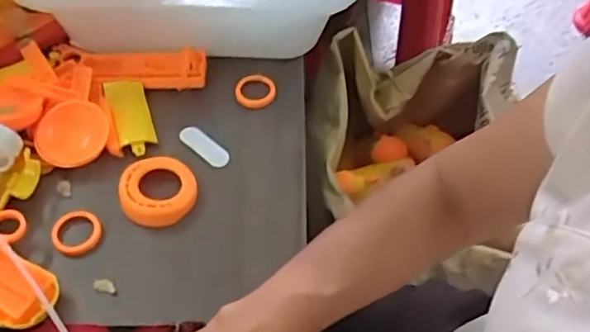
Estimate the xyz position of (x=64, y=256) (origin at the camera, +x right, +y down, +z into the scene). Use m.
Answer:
(-0.167, 0.066, 0.440)

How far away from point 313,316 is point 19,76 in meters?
0.333

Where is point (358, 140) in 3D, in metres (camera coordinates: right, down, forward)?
(0.118, -0.047, 1.134)

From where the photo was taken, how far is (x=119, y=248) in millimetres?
460

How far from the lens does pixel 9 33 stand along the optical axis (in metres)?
0.535

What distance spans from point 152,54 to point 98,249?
186 millimetres

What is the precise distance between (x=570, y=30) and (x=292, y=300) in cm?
167.6

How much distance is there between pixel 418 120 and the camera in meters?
1.069

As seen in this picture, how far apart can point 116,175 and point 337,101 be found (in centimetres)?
44.8

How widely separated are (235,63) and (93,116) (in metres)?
0.140

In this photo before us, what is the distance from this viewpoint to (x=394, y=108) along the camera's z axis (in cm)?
98.2

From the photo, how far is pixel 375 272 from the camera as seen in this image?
1.275 feet

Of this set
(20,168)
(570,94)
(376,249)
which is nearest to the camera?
(570,94)

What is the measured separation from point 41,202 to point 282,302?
0.219 meters

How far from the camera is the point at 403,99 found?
0.981 metres

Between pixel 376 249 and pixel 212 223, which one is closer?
pixel 376 249

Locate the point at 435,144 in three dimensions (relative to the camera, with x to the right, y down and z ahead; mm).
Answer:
(235, -35, 1010)

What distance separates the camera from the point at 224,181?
48.8cm

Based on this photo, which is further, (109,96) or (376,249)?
(109,96)

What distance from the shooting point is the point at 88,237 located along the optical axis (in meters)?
0.443

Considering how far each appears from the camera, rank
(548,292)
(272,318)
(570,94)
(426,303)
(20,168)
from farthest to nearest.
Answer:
1. (426,303)
2. (20,168)
3. (272,318)
4. (570,94)
5. (548,292)

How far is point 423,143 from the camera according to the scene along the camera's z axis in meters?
1.024
